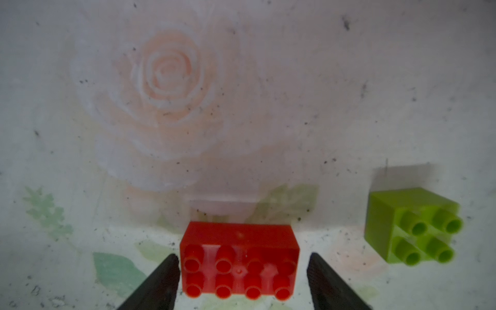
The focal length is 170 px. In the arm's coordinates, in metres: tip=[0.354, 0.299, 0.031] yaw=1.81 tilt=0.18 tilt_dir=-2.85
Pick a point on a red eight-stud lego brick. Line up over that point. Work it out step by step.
Red eight-stud lego brick: at (239, 258)
Going straight down, the gripper lands at: (244, 260)
Gap right in the picture ≈ -0.003 m
Gap up in the picture ≈ 0.005 m
Picture right, in the arm's axes = (cos(yaw), sin(yaw)) = (cos(1.81), sin(1.81)) = (-0.237, 0.972)
Picture up, in the arm's axes = (-sin(yaw), cos(yaw)) = (-0.972, -0.237)
Move = gap right * picture right + gap up * picture up = -0.003 * (-0.237, 0.972) + 0.005 * (-0.972, -0.237) = (-0.004, -0.004) m
New position = tip + move = (0.354, 0.299) + (-0.004, -0.004) = (0.350, 0.295) m
Length of the move = sqrt((-0.004)^2 + (-0.004)^2) = 0.006 m
Lined up before the move (within 0.02 m)? 0.006 < 0.02, so yes
